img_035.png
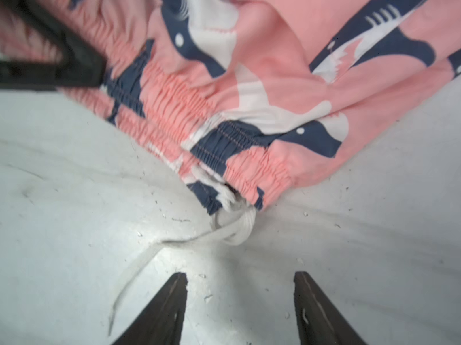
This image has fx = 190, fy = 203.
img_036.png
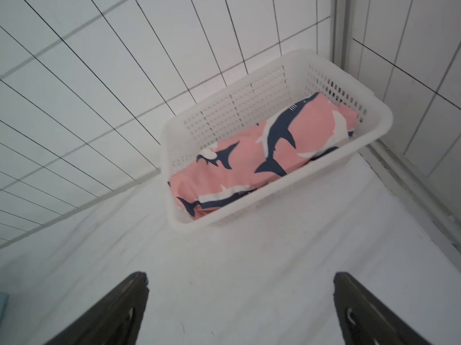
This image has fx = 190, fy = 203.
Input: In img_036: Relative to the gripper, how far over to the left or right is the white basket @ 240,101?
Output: 0.9 centimeters to the left
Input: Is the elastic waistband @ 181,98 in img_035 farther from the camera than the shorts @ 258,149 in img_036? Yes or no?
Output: no
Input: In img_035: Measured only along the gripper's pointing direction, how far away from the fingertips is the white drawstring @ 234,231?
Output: 3.6 centimeters
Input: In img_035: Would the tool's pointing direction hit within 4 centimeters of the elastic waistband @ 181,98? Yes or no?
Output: no
